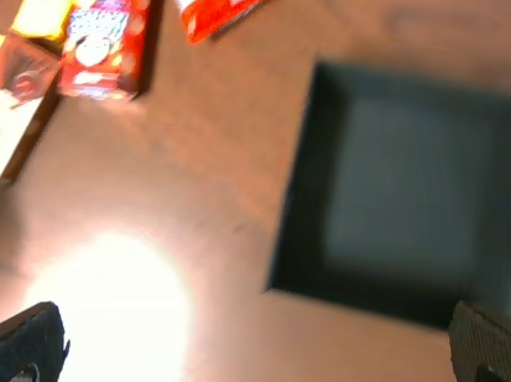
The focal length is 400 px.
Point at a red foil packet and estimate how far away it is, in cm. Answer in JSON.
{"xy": [108, 20], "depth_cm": 39.7}
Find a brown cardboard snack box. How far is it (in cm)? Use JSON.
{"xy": [5, 113], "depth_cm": 41.4}
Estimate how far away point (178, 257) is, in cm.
40.5
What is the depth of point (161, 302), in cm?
40.2
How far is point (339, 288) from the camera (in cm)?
38.2
